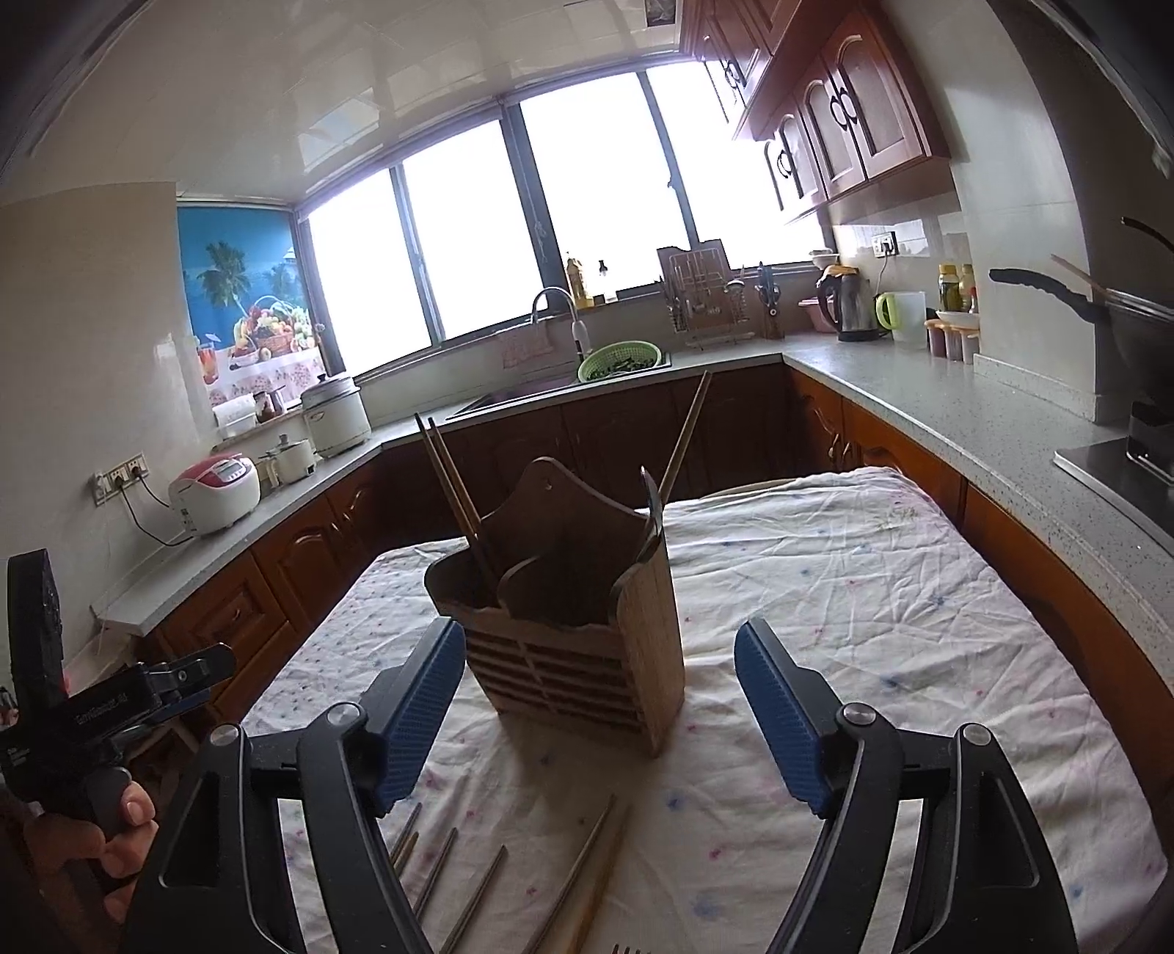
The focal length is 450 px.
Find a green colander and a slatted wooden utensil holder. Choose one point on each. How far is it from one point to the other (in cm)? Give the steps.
Green colander: pixel (613, 359), depth ≈ 165.3 cm
Slatted wooden utensil holder: pixel (577, 637), depth ≈ 23.5 cm
Difference in the image plane ≈ 62.3 cm
Depth difference = 165.3 − 23.5 = 141.8 cm
Straight-line distance = √(difference in the image plane² + depth difference²) = √(62.3² + 141.8²) = 154.9 cm
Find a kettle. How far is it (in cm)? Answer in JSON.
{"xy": [841, 282], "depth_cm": 115.1}
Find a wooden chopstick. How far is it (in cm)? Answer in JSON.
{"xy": [605, 875], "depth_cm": 18.9}
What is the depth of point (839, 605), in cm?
33.6
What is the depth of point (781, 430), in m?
1.30
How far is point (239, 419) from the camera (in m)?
1.39
